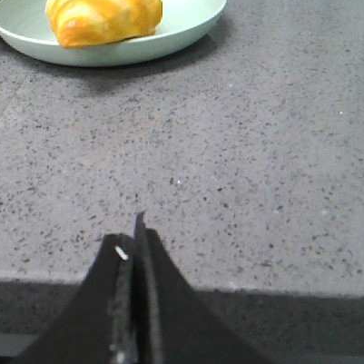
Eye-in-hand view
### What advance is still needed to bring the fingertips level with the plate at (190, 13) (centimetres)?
31.6 centimetres

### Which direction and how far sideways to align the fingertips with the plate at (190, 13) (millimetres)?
Right 54 millimetres

